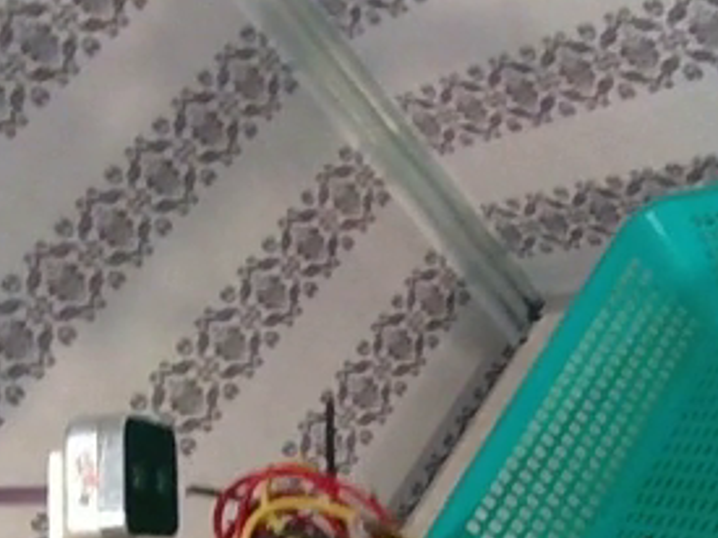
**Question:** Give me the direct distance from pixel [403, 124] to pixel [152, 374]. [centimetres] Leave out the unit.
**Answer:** 32.4

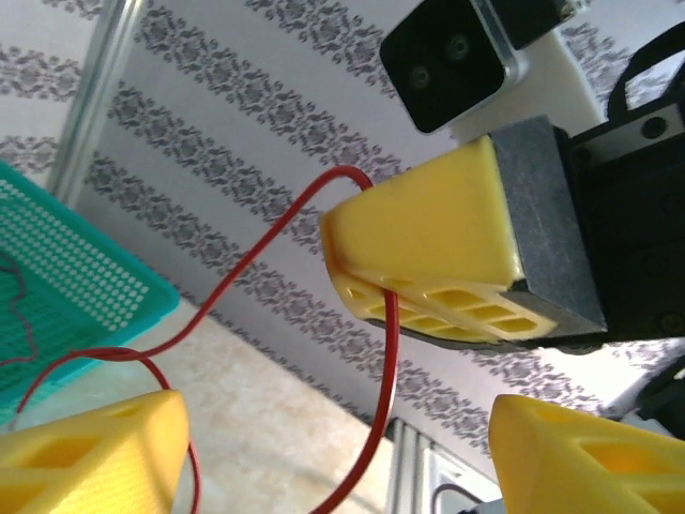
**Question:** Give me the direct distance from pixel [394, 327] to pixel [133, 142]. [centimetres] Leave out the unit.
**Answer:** 74.6

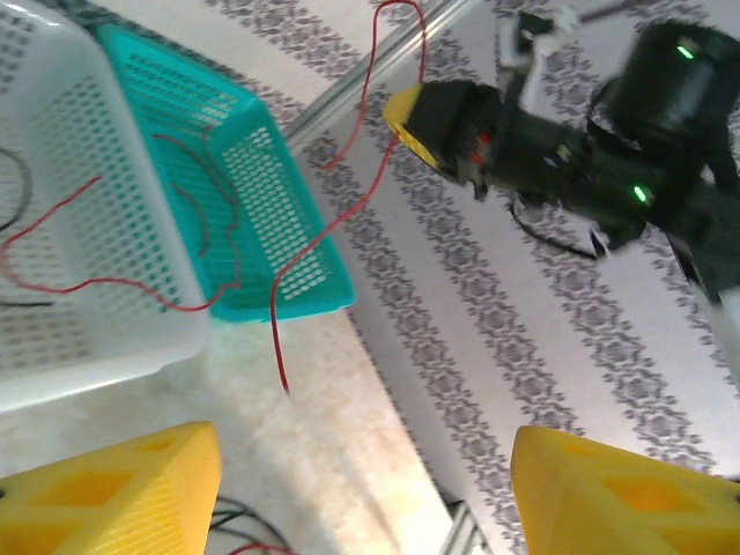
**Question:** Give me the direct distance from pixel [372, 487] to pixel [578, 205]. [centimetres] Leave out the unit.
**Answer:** 46.9

